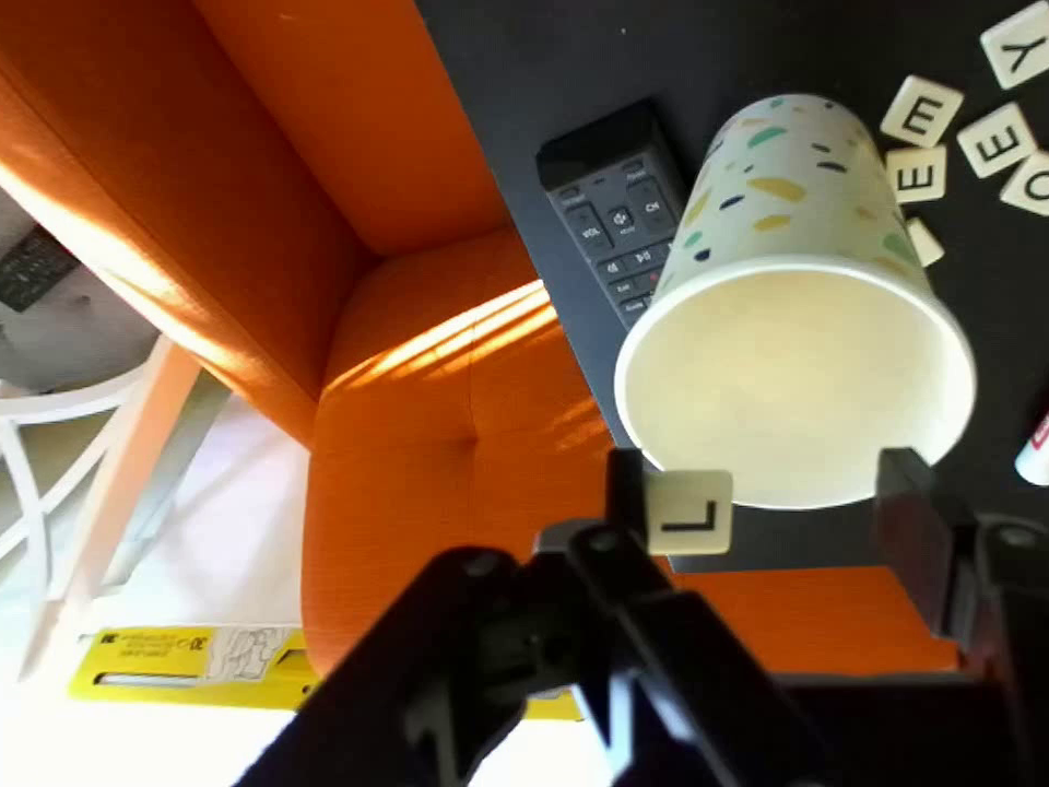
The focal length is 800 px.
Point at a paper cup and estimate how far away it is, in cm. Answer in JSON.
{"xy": [797, 364], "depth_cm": 22.5}
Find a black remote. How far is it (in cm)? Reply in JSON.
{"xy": [608, 173], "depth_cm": 26.8}
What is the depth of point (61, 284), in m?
1.050
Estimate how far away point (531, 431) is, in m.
0.705
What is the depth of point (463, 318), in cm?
76.9
